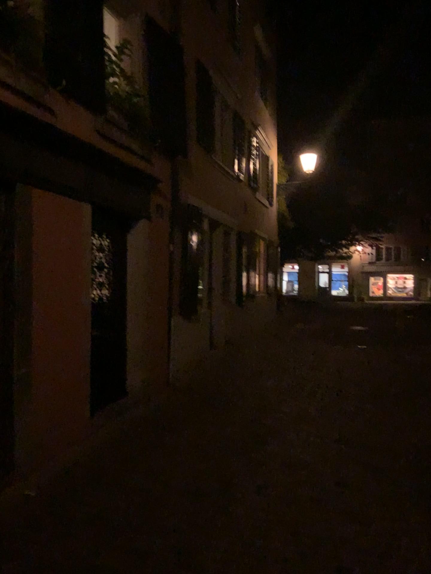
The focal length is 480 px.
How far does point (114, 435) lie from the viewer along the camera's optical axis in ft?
13.8

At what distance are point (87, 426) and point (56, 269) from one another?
4.96ft

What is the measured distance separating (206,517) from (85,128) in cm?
326

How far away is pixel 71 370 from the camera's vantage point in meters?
4.10

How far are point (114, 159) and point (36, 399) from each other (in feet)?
7.78

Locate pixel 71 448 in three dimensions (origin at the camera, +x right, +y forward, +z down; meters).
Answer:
(-1.17, 3.92, 1.37)

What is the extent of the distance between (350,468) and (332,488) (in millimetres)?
367

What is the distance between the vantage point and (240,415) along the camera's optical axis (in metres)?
4.83

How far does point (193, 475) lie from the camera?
349cm

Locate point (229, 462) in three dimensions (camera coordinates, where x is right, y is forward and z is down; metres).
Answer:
(0.11, 3.71, 1.41)

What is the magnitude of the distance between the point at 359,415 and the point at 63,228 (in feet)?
10.9

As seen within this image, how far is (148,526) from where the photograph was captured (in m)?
2.84

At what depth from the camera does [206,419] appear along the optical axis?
15.4 ft

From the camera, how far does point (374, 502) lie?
3055 millimetres

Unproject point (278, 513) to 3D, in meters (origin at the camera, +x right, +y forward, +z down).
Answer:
(0.39, 2.96, 1.44)

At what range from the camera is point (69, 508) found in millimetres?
3002

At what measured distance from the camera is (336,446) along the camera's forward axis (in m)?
3.98
